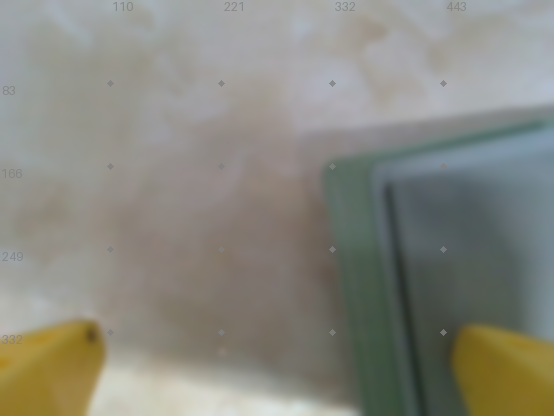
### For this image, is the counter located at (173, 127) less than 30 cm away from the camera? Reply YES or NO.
YES

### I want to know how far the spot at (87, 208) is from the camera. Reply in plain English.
The spot at (87, 208) is at a depth of 11.3 cm.

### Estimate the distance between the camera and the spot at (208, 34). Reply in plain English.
The spot at (208, 34) appears at a camera distance of 10.5 cm.

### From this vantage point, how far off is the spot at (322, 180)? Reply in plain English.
The camera sees the spot at (322, 180) at a depth of 10.2 cm.

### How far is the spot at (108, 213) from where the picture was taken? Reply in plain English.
From the viewpoint of this photo, the spot at (108, 213) is 11.2 cm away.

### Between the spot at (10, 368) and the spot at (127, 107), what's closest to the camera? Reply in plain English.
The nearer to the camera, of the spot at (10, 368) and the spot at (127, 107), is the spot at (10, 368).

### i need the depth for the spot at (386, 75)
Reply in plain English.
In this image, the depth of the spot at (386, 75) is roughly 9.9 cm.

